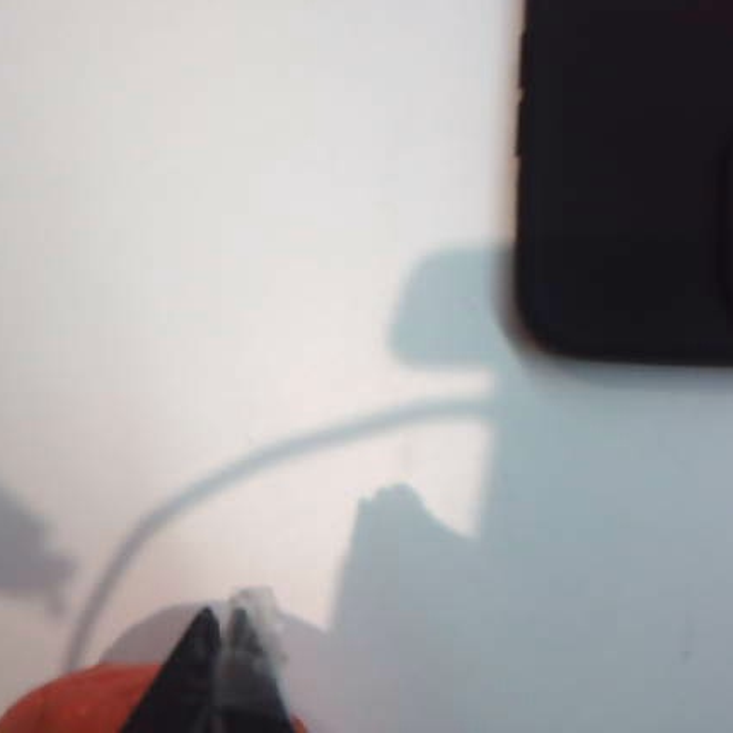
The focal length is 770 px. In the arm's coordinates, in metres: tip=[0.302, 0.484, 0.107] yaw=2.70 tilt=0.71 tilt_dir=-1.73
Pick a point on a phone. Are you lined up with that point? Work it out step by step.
Phone: at (682, 120)
Where the gripper would land if lowered vertically: (332, 545)
Gap right in the picture ≈ 0.063 m
Gap up in the picture ≈ 0.079 m
Picture right, in the arm's axes = (cos(yaw), sin(yaw)) = (cos(2.70), sin(2.70)) = (-0.904, 0.427)
Picture up, in the arm's axes = (-sin(yaw), cos(yaw)) = (-0.427, -0.904)
Move = gap right × picture right + gap up × picture up = 0.063 × (-0.904, 0.427) + 0.079 × (-0.427, -0.904) = (-0.091, -0.045) m
New position = tip + move = (0.302, 0.484) + (-0.091, -0.045) = (0.211, 0.439) m
Length of the move = √((-0.091)² + (-0.045)²) = 0.102 m
Lined up (within 0.02 m)? 0.102 ≥ 0.02, so no
